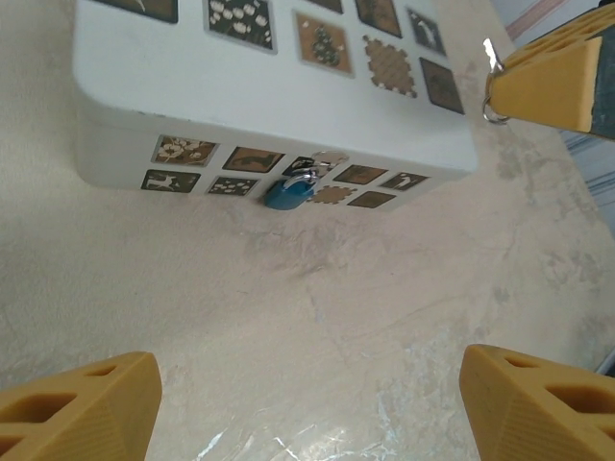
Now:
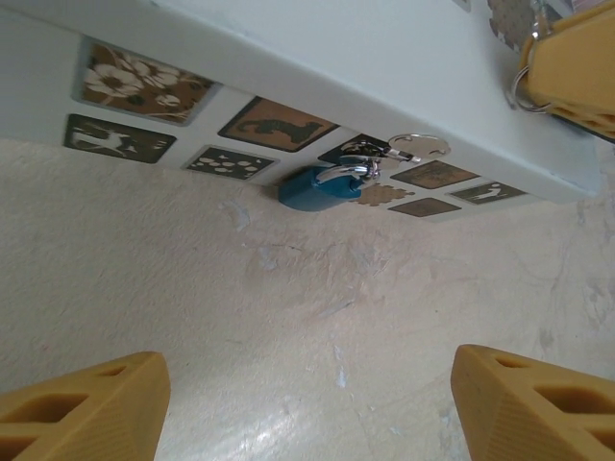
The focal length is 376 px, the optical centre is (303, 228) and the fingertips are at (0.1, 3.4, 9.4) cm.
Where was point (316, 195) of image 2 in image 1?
[286, 197]
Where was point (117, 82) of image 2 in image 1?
[172, 150]
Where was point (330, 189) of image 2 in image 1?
[293, 192]
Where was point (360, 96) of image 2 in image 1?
[284, 138]
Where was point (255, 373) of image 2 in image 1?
[257, 311]
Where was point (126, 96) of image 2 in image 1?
[175, 156]
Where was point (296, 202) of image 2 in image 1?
[274, 204]
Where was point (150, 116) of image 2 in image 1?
[187, 164]
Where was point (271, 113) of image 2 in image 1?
[247, 153]
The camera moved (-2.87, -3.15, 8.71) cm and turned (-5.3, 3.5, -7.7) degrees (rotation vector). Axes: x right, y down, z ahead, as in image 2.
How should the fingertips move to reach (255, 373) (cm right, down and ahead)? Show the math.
Match in image 1: (257, 311)
Lens distortion: small
Corrected for the turn = (257, 311) rotated by (5.3, -3.5, 7.7) degrees = (226, 268)
Disparity in y = 268 - 373 = -105 px
Pixels from centre = 268 - 228 = 40 px
Depth = (focal length * move down - pixels from centre * move ahead) / disparity = (376 * (-3.15) - 40 * 8.71) / (-105) = (-1184.4 - 348.4) / (-105) = -1532.8 / (-105) = 14.6 cm
Right of the camera = (x - centre x) * depth / focal length = (255 - 303) * 14.6 / 376 = -1.9 cm
Down from the camera = (y - centre y) * depth / focal length = (373 - 228) * 14.6 / 376 = 5.6 cm
From the fingertips = (right, down, depth) - fingertips = (-1.9, 5.6, 14.6) - (0.1, 3.4, 9.4) = (-2.0, 2.2, 5.2) cm
Would closing now pinch that exact spot? no
